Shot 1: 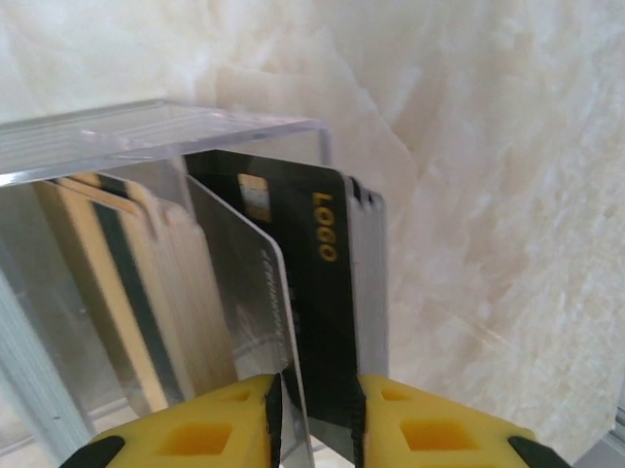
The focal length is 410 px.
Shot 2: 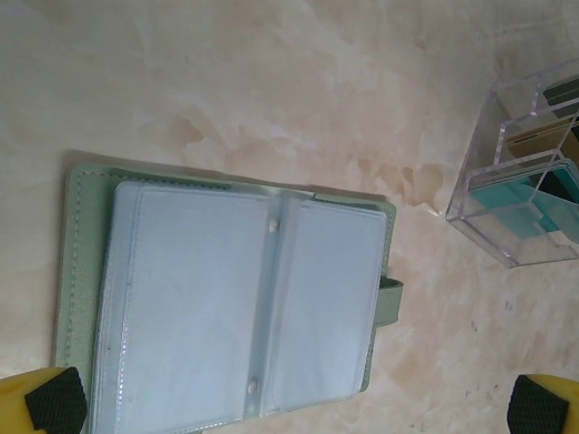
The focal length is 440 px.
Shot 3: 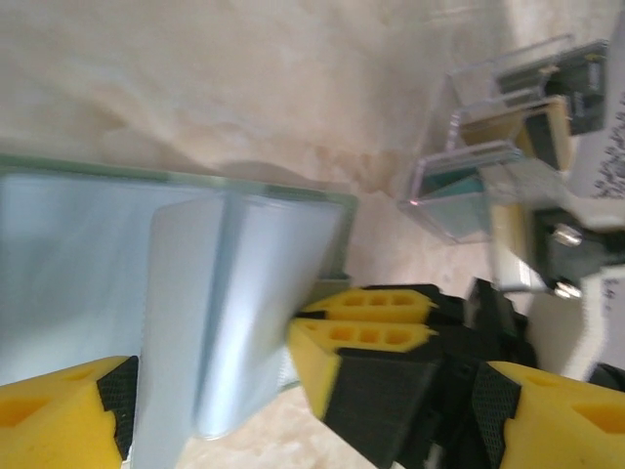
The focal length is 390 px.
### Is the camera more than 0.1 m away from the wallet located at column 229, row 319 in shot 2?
Yes

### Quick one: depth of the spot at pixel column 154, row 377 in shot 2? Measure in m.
Somewhere near 0.15 m.

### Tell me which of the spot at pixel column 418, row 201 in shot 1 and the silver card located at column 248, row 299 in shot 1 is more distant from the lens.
It's the spot at pixel column 418, row 201 in shot 1.

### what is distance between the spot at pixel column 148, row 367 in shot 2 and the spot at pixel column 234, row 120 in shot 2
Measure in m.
It comes to 0.10 m.

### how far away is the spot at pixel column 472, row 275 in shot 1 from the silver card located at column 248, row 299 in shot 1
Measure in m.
The distance is about 0.18 m.

